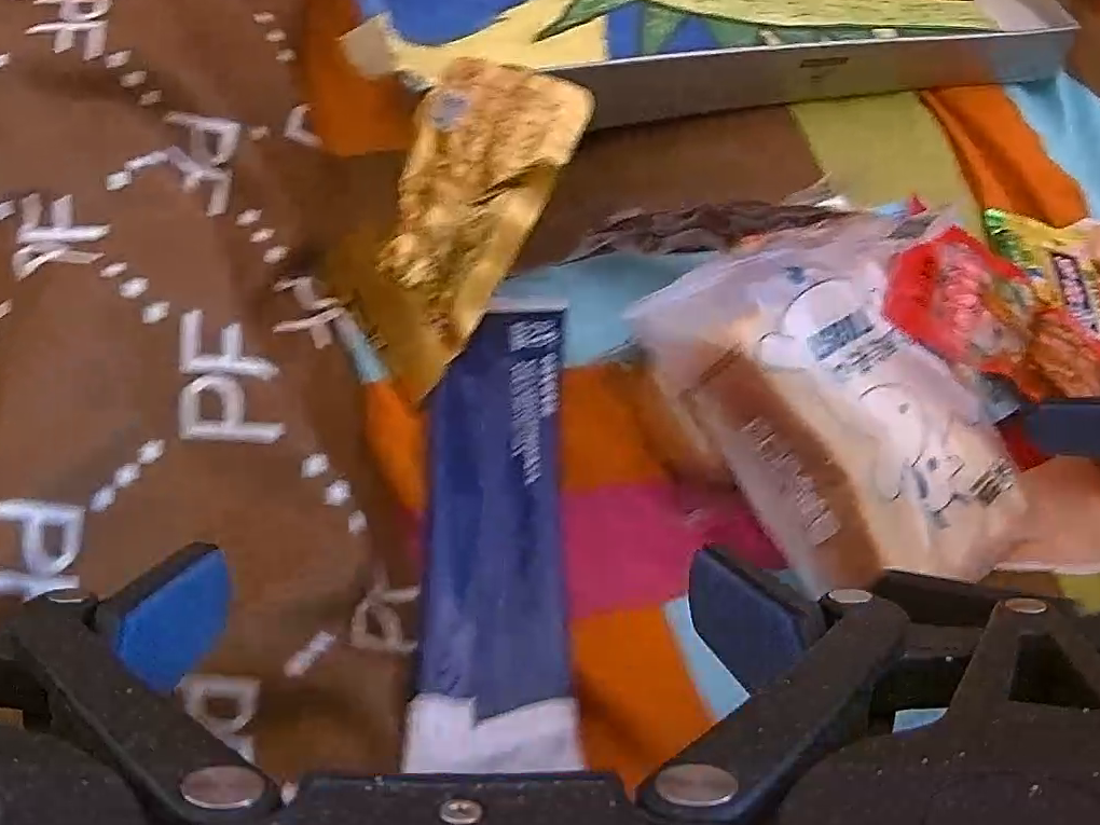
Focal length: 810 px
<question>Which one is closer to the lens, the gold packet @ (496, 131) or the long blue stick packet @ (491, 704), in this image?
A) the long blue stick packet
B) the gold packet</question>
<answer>A</answer>
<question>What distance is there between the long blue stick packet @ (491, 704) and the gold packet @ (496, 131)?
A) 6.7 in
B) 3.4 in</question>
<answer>A</answer>
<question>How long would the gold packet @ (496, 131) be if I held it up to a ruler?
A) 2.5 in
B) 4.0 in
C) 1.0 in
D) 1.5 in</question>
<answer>B</answer>
